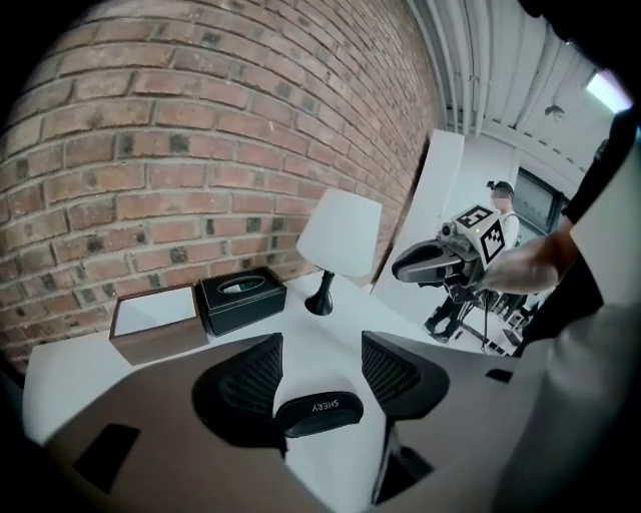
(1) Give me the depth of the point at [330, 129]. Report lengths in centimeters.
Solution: 39.3 centimeters.
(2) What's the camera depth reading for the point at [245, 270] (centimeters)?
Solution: 43.2 centimeters.
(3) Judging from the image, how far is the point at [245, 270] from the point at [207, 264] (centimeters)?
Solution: 11.4 centimeters.
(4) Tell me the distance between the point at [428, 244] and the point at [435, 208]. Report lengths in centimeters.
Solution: 110.8 centimeters.
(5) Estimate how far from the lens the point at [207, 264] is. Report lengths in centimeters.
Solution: 34.4 centimeters.
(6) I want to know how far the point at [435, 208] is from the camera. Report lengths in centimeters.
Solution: 100.2 centimeters.
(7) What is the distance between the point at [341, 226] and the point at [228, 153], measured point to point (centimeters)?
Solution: 29.6 centimeters.
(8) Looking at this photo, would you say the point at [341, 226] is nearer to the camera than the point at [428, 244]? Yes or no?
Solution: No.
